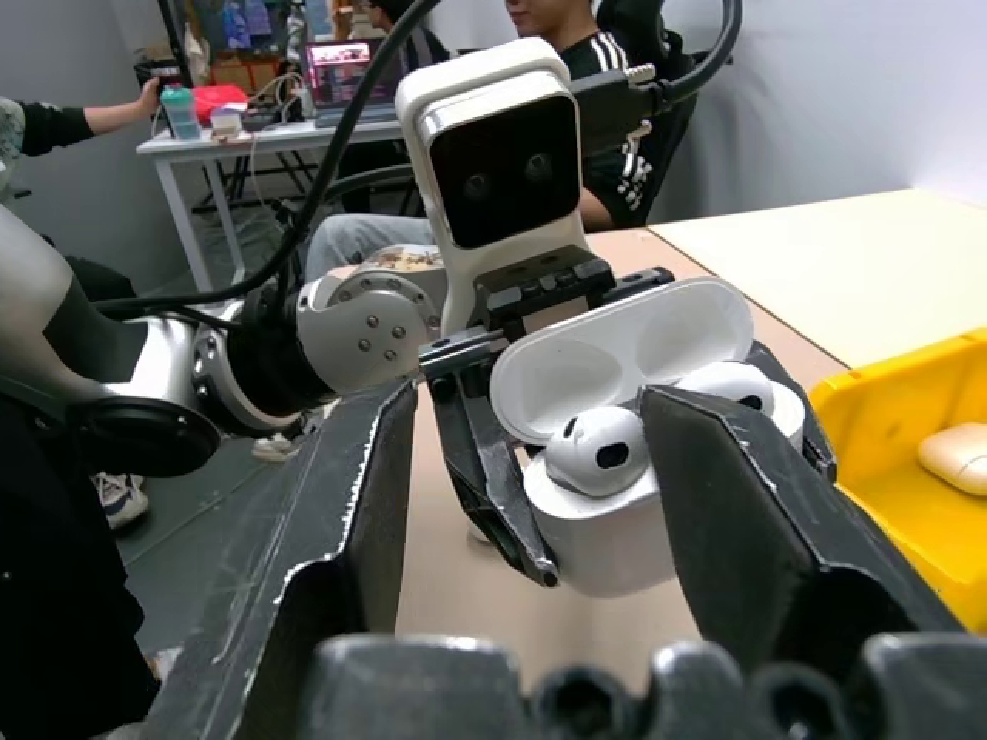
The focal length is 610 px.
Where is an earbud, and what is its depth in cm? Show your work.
Location: (597, 454)
Edge pixels: (586, 410), (604, 496)
Span in the image = sqrt((604 - 586)^2 + (496 - 410)^2) = 88 px
Actual span ≈ 1.5 cm
Depth = focal length * actual span / span in the image = 610 * 1.5 / 88 = 10.4 cm
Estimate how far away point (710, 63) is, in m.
0.172
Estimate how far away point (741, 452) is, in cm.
7.0
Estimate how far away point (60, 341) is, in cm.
25.3
